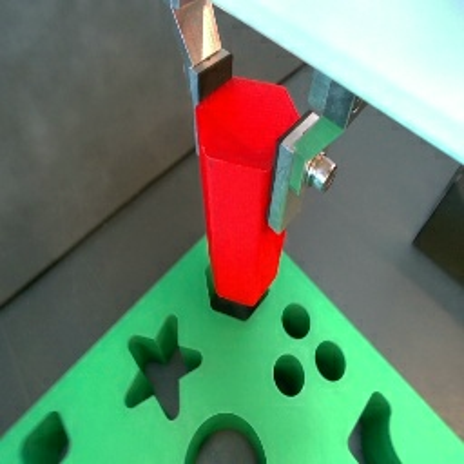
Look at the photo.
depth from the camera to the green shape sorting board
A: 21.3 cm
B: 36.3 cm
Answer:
A
